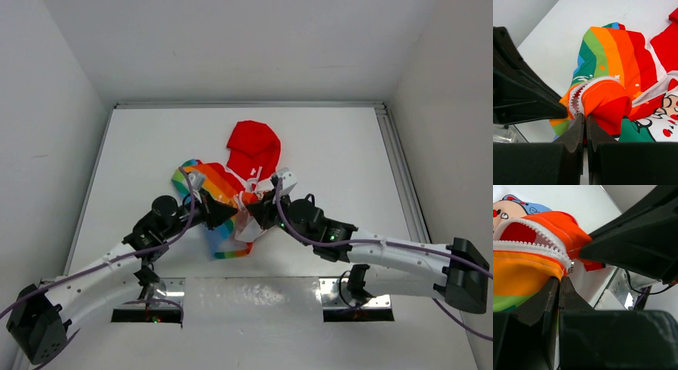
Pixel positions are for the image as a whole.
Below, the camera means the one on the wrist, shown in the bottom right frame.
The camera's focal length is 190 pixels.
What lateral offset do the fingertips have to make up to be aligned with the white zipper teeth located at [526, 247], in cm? 2.3 centimetres left or so.
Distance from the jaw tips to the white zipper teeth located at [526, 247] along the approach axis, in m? Roughly 0.010 metres.
